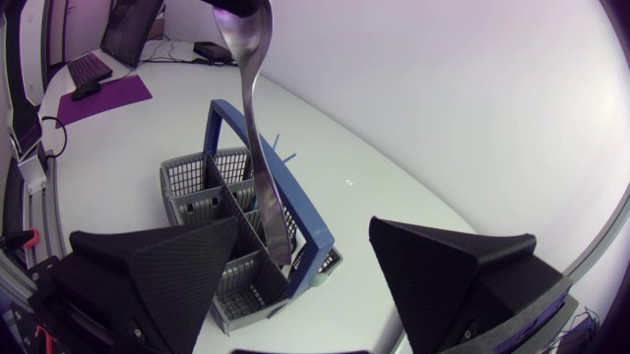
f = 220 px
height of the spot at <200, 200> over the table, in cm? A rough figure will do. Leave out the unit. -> 10
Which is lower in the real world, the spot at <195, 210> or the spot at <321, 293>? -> spot at <321, 293>
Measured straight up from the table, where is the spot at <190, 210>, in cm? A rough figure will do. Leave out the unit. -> 9
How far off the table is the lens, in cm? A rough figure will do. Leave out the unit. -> 33
